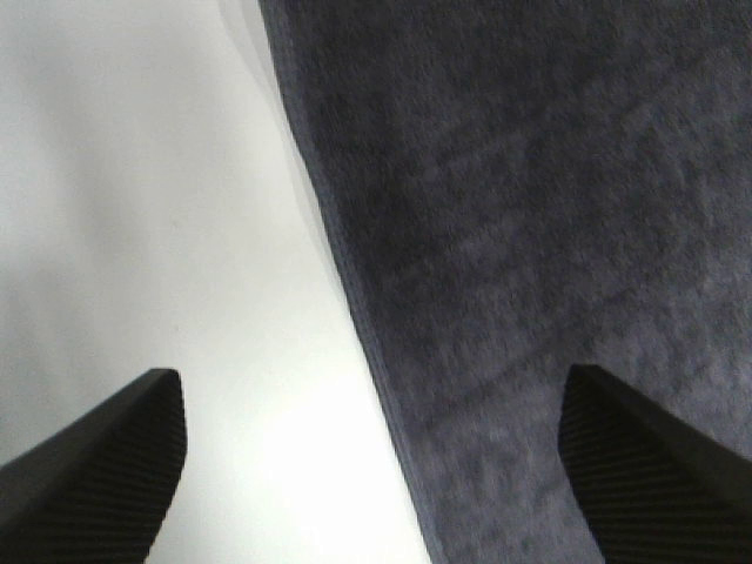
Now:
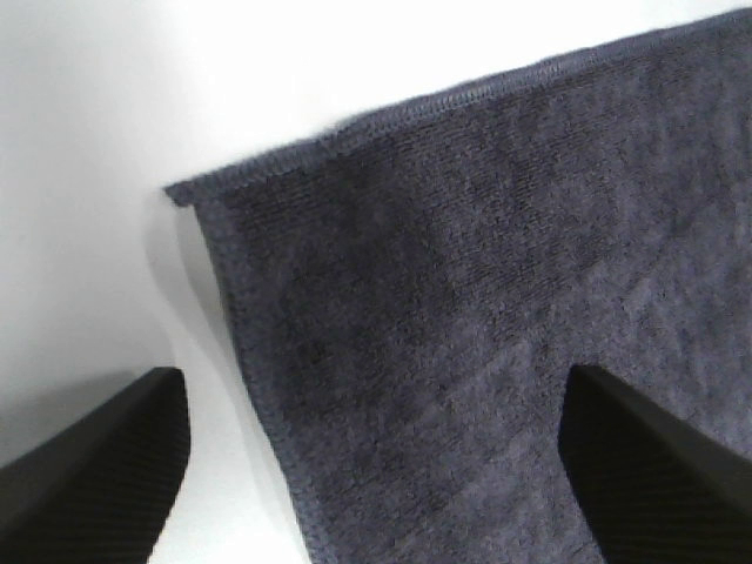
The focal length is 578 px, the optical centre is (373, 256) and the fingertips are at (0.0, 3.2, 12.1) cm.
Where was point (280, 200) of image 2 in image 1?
out of view
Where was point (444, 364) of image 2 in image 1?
[446, 138]
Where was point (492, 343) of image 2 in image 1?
[489, 129]
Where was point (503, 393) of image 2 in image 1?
[498, 174]
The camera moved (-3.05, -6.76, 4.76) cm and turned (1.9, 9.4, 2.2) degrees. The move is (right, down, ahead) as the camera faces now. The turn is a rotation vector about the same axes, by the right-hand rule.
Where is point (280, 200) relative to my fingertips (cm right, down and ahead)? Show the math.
In image 1: out of view, so can't triangulate
Depth: about 13.5 cm
Right of the camera = (x - centre x) * depth / focal length = (280 - 373) * 13.5 / 578 = -2.2 cm
Down from the camera = (y - centre y) * depth / focal length = (200 - 256) * 13.5 / 578 = -1.3 cm
Offset = (right, down, depth) - fingertips = (-2.2, -1.3, 13.5) - (0.0, 3.2, 12.1) = (-2.2, -4.5, 1.4) cm
If I closed now, would that point be between the fingertips? no
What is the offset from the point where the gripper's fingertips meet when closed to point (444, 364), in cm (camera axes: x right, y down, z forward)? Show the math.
In image 1: (446, 138)
Lens distortion: small
Corrected for the turn = (446, 138) rotated by (-1.9, -9.4, -2.2) degrees = (346, 158)
Parallax in y = 158 - 364 = -206 px
Pixels from centre = 158 - 256 = -98 px
Depth = (focal length * move down - pixels from centre * move ahead) / parallax = (578 * (-6.76) - (-98) * 4.76) / (-206) = (-3907.28 - (-466.48)) / (-206) = -3440.8 / (-206) = 16.7 cm
Right of the camera = (x - centre x) * depth / focal length = (444 - 373) * 16.7 / 578 = 2.1 cm
Down from the camera = (y - centre y) * depth / focal length = (364 - 256) * 16.7 / 578 = 3.1 cm
Offset = (right, down, depth) - fingertips = (2.1, 3.1, 16.7) - (0.0, 3.2, 12.1) = (2.1, -0.1, 4.6) cm
If I closed now, would that point be between the fingertips? no
